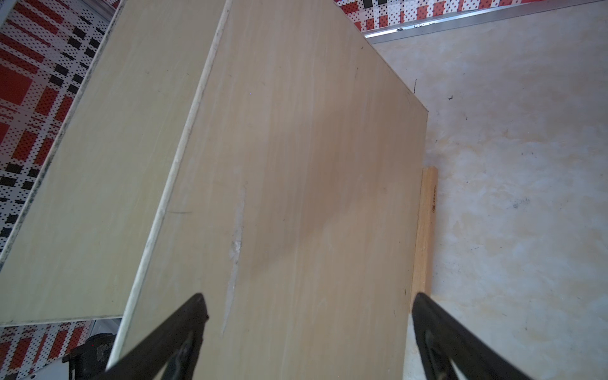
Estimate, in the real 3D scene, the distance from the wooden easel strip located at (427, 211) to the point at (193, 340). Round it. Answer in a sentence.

Going straight from the wooden easel strip located at (427, 211) to the point at (193, 340) covers 30 cm.

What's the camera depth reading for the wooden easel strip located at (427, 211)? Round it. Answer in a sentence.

In this image, the depth of the wooden easel strip located at (427, 211) is roughly 30 cm.

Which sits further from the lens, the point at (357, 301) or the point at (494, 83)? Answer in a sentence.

For the point at (494, 83) versus the point at (357, 301), the deeper object is the point at (494, 83).

